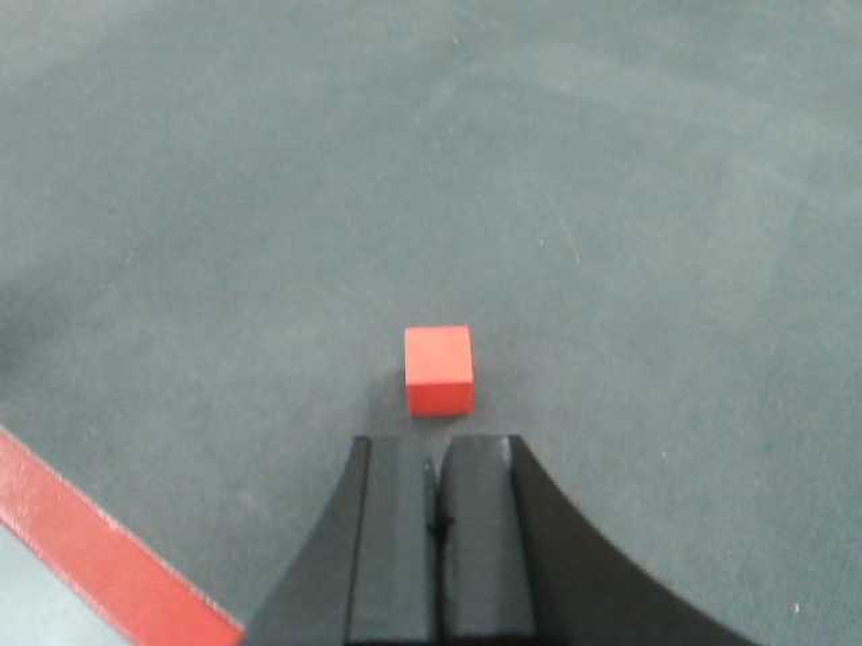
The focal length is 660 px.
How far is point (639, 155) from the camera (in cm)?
49.2
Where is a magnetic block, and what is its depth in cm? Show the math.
Position in the image: (438, 353)
Edges: (439, 326), (439, 415)
Apparent size = 415 - 326 = 89 px
True size: about 4.8 cm
Distance = focal length * true size / apparent size = 660 * 4.8 / 89 = 35.6 cm
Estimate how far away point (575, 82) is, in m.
0.55
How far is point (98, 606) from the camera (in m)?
0.30
